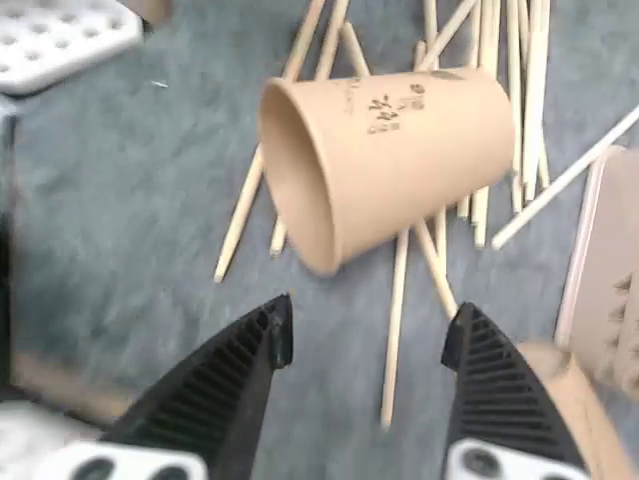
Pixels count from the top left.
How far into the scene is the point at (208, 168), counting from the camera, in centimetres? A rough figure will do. About 20 centimetres
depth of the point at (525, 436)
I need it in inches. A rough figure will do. About 3 inches
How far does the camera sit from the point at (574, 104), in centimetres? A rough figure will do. About 28 centimetres
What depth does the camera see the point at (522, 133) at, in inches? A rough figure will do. About 10 inches
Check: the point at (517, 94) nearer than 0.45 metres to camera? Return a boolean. True
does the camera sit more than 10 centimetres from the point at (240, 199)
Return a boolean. True
